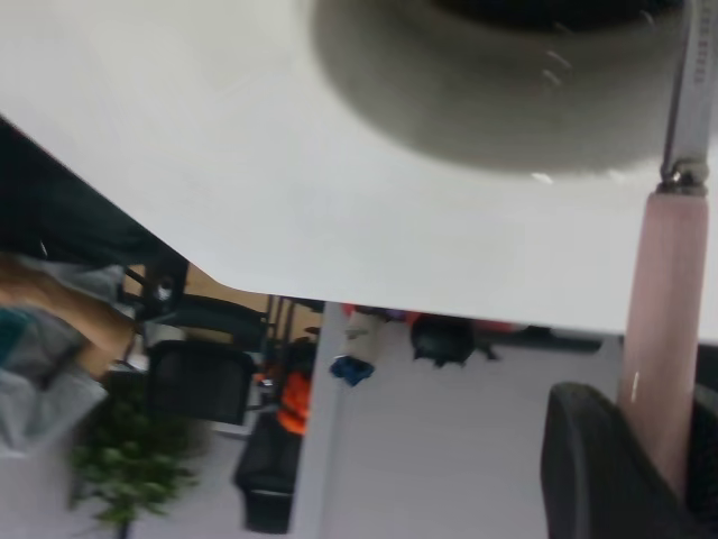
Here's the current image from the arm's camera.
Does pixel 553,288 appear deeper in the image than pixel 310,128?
Yep

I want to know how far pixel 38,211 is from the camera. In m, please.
1.34

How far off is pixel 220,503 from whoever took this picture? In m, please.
4.64

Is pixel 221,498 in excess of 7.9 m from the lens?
Nope

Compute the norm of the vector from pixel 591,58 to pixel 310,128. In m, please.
0.16

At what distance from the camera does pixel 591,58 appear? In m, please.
0.26

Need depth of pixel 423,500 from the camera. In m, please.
1.52

